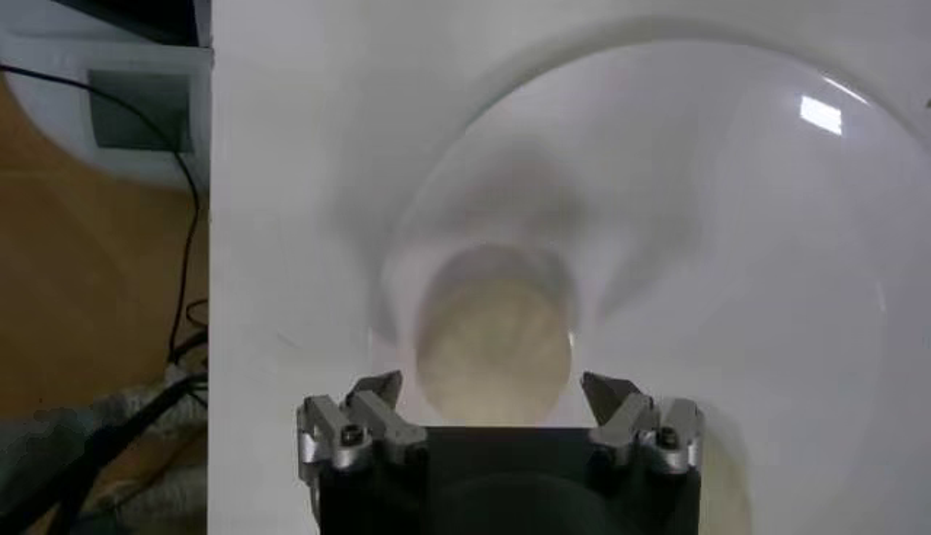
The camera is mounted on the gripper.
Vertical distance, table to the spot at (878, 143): 2.2 centimetres
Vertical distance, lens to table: 26.7 centimetres
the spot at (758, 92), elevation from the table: 2.0 centimetres
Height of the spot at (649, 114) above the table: 1.6 centimetres
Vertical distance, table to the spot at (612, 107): 1.7 centimetres
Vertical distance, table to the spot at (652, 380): 0.0 centimetres
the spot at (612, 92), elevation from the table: 1.9 centimetres
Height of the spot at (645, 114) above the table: 1.6 centimetres
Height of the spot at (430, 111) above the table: 0.0 centimetres
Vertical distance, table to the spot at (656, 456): 14.5 centimetres
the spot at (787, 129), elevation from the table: 1.7 centimetres
